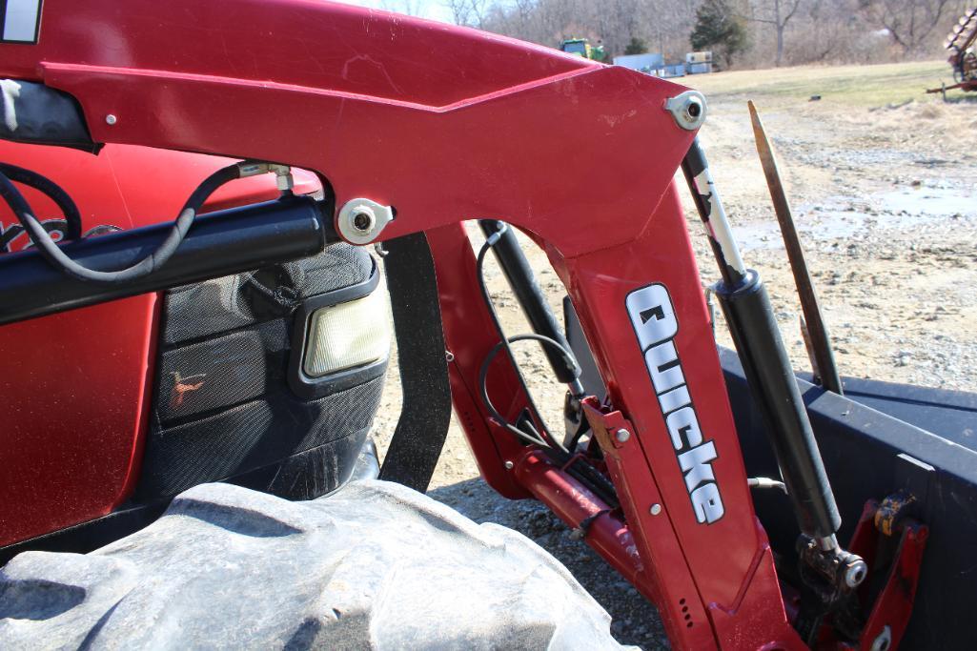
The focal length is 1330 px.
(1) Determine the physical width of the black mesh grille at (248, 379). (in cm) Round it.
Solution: 48 cm
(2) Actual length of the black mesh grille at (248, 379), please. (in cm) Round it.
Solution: 67 cm
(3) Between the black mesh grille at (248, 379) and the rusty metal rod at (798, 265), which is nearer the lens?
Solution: the black mesh grille
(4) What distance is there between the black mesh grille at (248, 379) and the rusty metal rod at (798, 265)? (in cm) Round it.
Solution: 139 cm
